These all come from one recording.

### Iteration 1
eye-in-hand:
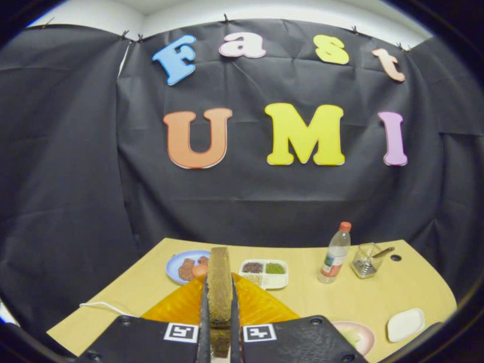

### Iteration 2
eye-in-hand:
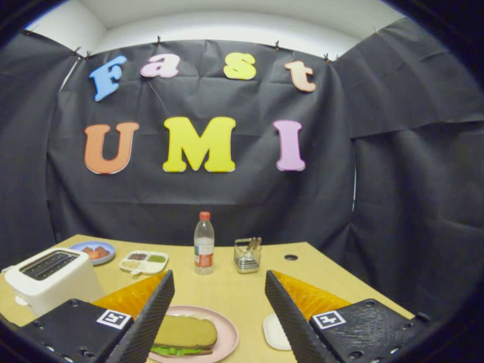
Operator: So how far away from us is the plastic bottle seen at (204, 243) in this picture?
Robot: 21.0 inches.
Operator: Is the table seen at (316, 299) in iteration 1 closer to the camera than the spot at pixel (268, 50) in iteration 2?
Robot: Yes.
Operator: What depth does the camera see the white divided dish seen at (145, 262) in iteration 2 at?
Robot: 21.1 inches.
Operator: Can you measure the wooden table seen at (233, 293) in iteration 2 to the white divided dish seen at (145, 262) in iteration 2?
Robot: 12.9 inches.
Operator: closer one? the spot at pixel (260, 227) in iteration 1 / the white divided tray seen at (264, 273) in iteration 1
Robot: The white divided tray seen at (264, 273) in iteration 1.
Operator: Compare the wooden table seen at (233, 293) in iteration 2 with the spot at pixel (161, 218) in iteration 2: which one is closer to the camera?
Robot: The wooden table seen at (233, 293) in iteration 2.
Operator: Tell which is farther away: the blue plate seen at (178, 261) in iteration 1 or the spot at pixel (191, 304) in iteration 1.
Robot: The blue plate seen at (178, 261) in iteration 1.
